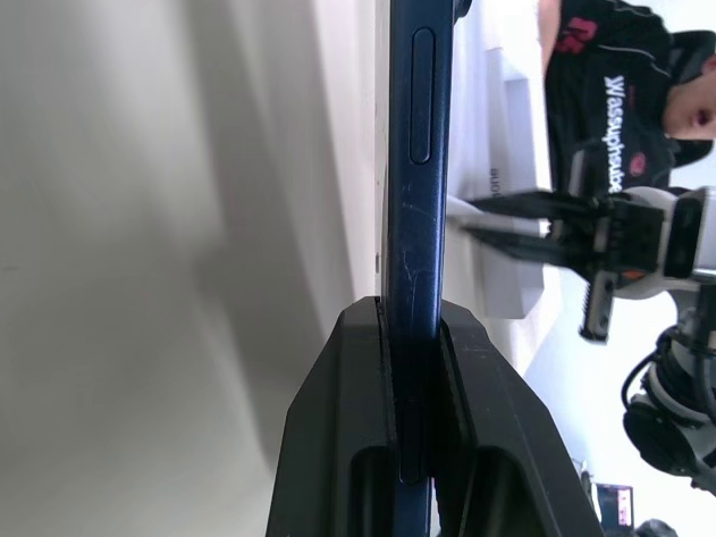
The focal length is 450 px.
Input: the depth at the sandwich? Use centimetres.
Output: Not visible.
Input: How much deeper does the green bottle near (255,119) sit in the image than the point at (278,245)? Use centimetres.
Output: Green bottle not found.
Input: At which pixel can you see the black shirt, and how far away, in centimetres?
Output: (608,64), 91.7 cm
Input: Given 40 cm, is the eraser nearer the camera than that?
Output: Not in frame.
